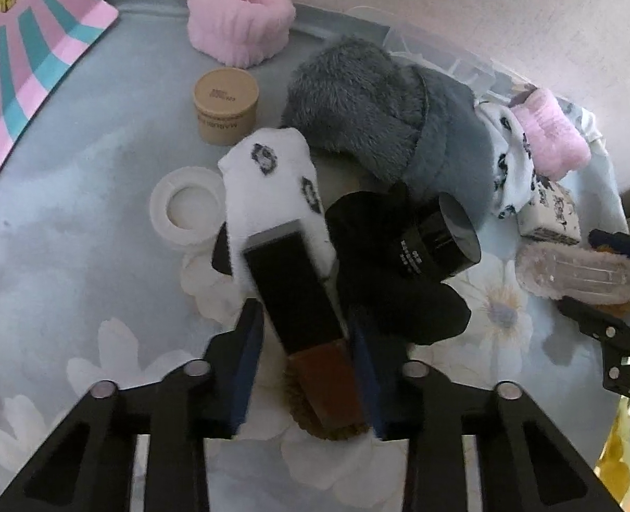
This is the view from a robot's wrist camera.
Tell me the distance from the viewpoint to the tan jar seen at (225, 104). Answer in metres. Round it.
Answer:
The camera is 0.12 metres from the tan jar seen at (225, 104).
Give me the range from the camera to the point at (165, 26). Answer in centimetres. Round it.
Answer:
It's 14 centimetres away.
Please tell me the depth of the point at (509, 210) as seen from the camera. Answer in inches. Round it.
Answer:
The camera is 6 inches from the point at (509, 210).
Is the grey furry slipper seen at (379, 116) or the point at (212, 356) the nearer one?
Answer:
The point at (212, 356), it seems.
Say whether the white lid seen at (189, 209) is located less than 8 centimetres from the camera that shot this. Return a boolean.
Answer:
False
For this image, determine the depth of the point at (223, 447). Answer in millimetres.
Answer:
I'd estimate 92 millimetres.
